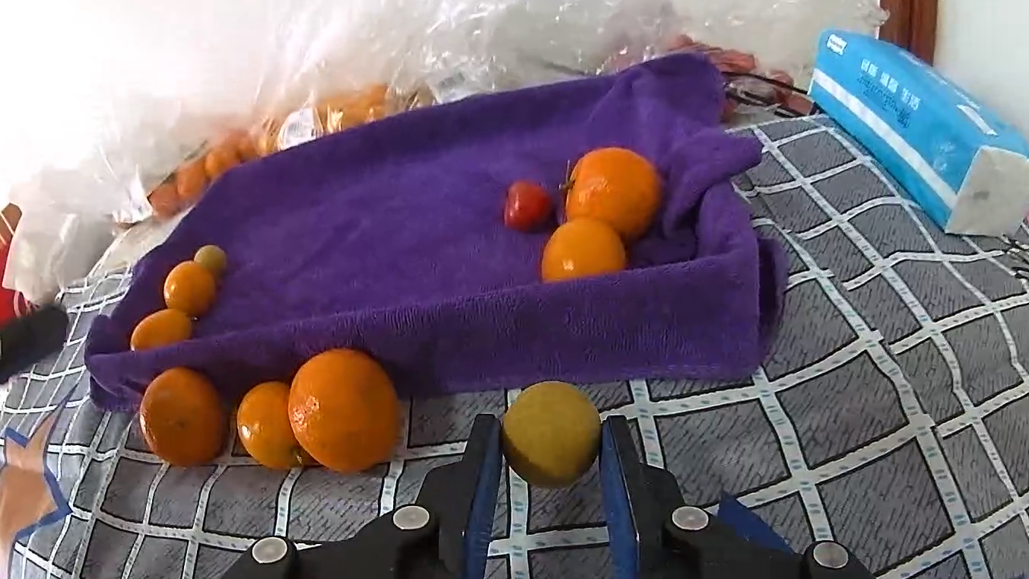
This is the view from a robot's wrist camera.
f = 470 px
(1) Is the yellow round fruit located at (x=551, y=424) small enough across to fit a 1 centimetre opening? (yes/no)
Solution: no
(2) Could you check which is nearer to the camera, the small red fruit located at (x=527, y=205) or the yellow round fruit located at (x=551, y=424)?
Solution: yellow round fruit
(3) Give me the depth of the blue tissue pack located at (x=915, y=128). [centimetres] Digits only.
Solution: 17.6
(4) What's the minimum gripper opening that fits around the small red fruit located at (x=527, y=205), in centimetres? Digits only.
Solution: 2.2
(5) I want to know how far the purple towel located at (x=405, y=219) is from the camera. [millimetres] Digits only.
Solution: 247
